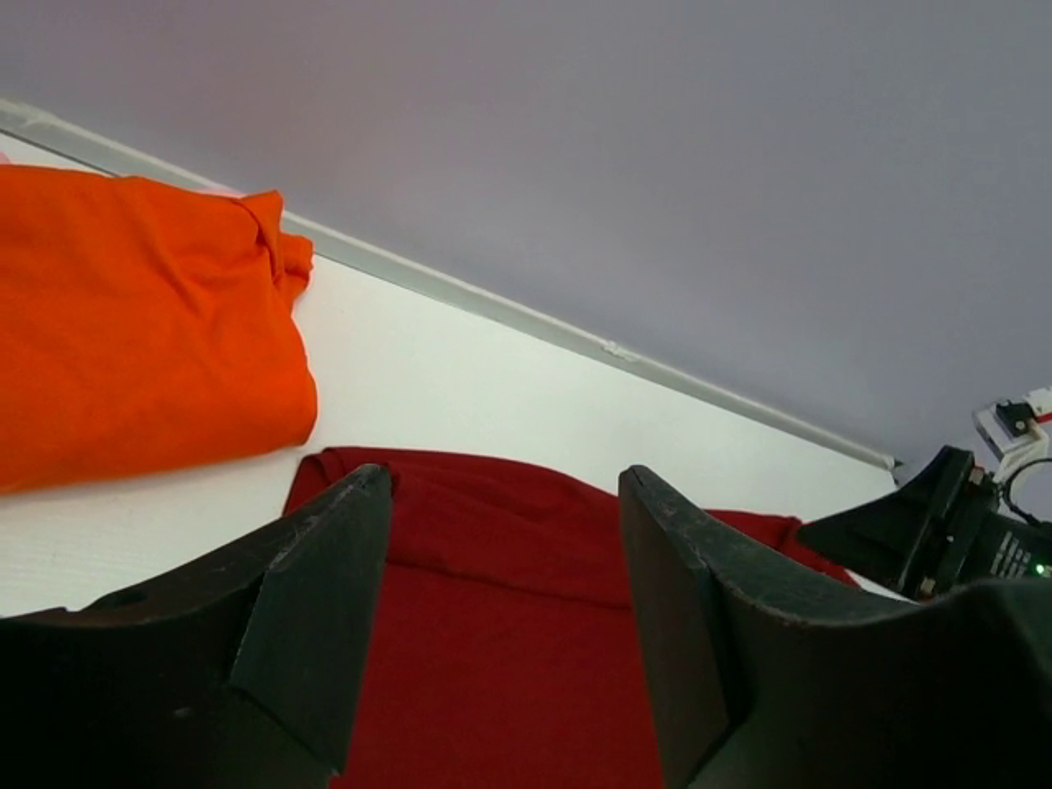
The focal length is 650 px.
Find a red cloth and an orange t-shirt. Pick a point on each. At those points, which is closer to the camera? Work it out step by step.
Red cloth: at (505, 666), depth ≈ 45.8 cm
Orange t-shirt: at (152, 346), depth ≈ 37.5 cm
Compare the depths: 37.5 < 45.8
Answer: orange t-shirt
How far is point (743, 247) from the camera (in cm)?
59.4
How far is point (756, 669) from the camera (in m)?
0.06
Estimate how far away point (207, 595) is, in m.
0.07
